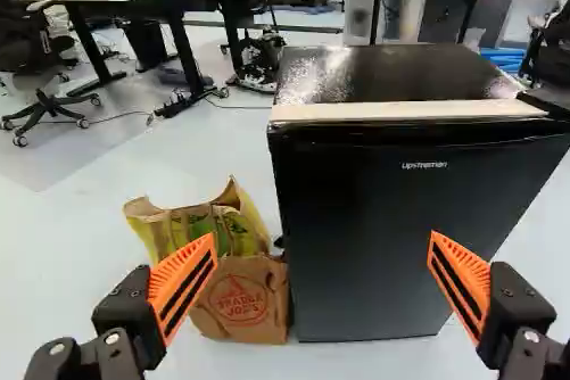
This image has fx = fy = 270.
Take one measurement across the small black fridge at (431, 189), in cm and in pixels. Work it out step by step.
Actual size ≈ 43.9 cm
Opposite edges: (277, 195), (540, 186)
Size in pixels = √((540 - 277)² + (195 - 186)²) = 263 px
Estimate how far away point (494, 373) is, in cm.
80.5
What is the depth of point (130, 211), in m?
0.922
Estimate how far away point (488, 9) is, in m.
2.563
